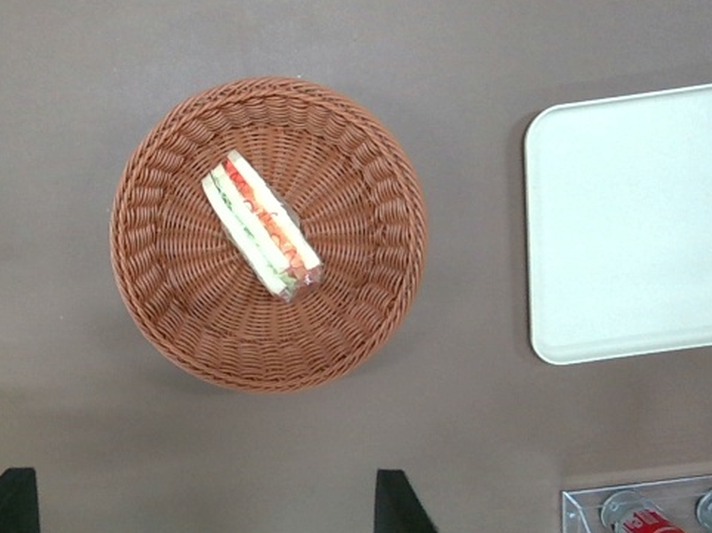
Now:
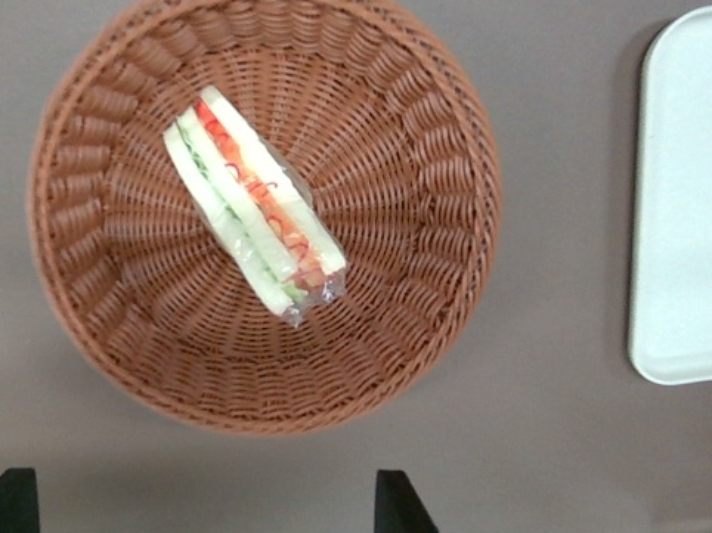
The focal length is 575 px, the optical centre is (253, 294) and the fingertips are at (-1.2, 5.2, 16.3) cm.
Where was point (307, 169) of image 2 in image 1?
[298, 205]
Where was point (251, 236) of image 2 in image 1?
[260, 246]
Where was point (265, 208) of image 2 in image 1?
[269, 228]
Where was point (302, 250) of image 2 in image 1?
[292, 254]
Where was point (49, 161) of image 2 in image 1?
[126, 197]
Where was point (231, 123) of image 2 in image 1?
[247, 174]
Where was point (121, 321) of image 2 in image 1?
[167, 309]
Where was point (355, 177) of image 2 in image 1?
[330, 212]
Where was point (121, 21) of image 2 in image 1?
[179, 109]
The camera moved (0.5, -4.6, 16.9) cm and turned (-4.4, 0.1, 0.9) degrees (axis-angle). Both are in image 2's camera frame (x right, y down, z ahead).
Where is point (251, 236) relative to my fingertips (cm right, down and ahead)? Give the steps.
Match in image 1: (260, 246)
Lens distortion: small
Without the rotation = (260, 246) rotated by (4.4, -0.1, -0.9) degrees = (258, 201)
Parallax in y = 201 - 236 = -35 px
Pixels from centre = 201 - 294 = -93 px
Depth = (focal length · move down - pixels from centre · move ahead) / parallax = (575 · (-4.6) - (-93) · 16.9) / (-35) = (-2645 - (-1571.7)) / (-35) = -1073.3 / (-35) = 30.7 cm
Right of the camera = (x - centre x) · depth / focal length = (251 - 253) · 30.7 / 575 = -0.1 cm
Down from the camera = (y - centre y) · depth / focal length = (236 - 294) · 30.7 / 575 = -3.1 cm
From the fingertips = (right, down, depth) - fingertips = (-0.1, -3.1, 30.7) - (-1.2, 5.2, 16.3) = (1.1, -8.3, 14.4) cm
Would closing now pinch that exact spot? no
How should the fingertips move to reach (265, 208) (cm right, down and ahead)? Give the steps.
Match in image 1: (269, 228)
Lens distortion: small
Without the rotation = (269, 228) rotated by (4.4, -0.1, -0.9) degrees = (267, 183)
Parallax in y = 183 - 208 = -25 px
Pixels from centre = 183 - 294 = -111 px
Depth = (focal length · move down - pixels from centre · move ahead) / parallax = (575 · (-4.6) - (-111) · 16.9) / (-25) = (-2645 - (-1875.9)) / (-25) = -769.1 / (-25) = 30.8 cm
Right of the camera = (x - centre x) · depth / focal length = (265 - 253) · 30.8 / 575 = 0.6 cm
Down from the camera = (y - centre y) · depth / focal length = (208 - 294) · 30.8 / 575 = -4.6 cm
From the fingertips = (right, down, depth) - fingertips = (0.6, -4.6, 30.8) - (-1.2, 5.2, 16.3) = (1.8, -9.8, 14.5) cm
Would closing now pinch that exact spot? no
